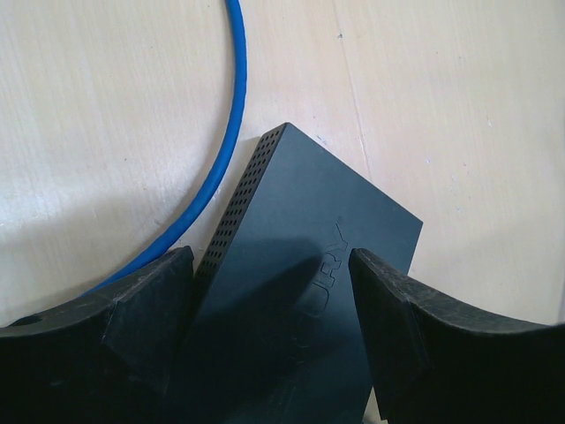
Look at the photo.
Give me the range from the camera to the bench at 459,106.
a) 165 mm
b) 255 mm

b

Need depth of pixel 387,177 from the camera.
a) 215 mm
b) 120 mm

a

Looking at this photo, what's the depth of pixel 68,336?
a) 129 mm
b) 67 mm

b

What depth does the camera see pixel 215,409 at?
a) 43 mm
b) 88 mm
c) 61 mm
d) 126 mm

d

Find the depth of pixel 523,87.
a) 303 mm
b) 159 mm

a

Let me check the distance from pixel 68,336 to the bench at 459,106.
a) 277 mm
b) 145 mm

a

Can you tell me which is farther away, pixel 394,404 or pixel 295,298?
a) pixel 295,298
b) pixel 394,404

a

